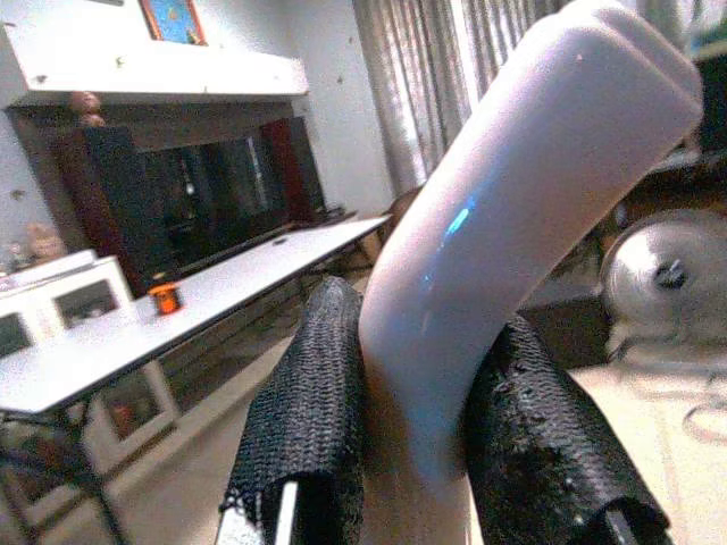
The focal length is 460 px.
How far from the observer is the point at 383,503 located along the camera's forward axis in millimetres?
78

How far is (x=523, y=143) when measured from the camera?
0.199 feet

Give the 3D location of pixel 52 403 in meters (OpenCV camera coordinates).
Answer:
(-0.586, 0.253, 0.871)

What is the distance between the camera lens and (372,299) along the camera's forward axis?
0.072 m

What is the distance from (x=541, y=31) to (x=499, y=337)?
0.145ft

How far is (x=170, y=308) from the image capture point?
1.233 m

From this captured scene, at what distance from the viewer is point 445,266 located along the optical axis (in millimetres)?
64

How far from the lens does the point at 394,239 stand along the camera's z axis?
71 mm

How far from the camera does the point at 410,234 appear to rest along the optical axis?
0.067m

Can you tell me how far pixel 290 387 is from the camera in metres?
0.061

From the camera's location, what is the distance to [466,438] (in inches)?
2.73

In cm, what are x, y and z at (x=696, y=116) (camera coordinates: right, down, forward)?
(4.5, -2.1, 6.2)

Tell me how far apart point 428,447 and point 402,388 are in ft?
0.037

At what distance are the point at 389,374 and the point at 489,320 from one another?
0.66 inches

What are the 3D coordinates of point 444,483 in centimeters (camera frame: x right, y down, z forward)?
(1.3, 3.5, 7.6)

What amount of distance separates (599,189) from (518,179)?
0.038 ft
